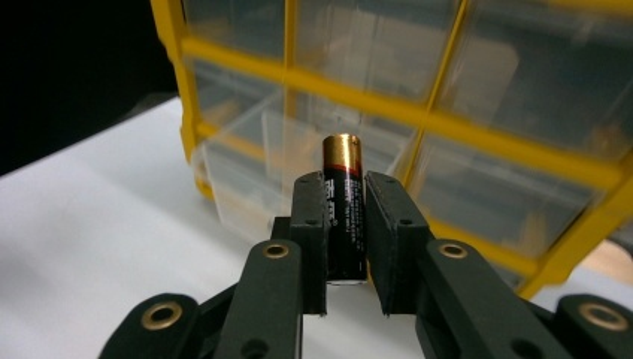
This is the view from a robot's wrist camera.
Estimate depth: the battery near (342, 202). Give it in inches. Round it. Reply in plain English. About 3in from the camera.
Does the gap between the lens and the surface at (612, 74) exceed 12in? no
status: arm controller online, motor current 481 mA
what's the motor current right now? the motor current is 481 mA.
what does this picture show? it shows a gripper holding a battery in front of a yellow organizer with clear drawers.
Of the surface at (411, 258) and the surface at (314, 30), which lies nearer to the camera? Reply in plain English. The surface at (411, 258) sits closer.
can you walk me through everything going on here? a dark gripper is holding a black and gold battery upright between its jaws. behind it is a yellow-framed organizer with clear drawers, one of them pulled open, sitting on a white surface. the top left of the background is very dark.
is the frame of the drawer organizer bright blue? no, the frame of the organizer is yellow.
